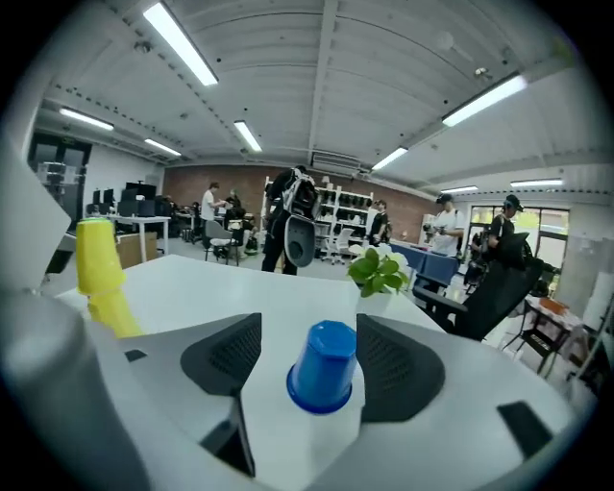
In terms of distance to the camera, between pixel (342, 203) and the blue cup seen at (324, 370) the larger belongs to pixel (342, 203).
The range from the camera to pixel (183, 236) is 3.40m.
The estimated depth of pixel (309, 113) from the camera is 2.11m.
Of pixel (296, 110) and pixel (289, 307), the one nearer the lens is pixel (289, 307).
